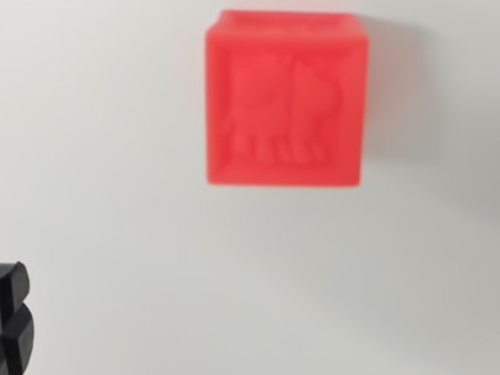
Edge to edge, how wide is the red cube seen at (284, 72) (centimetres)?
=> 5.2 cm
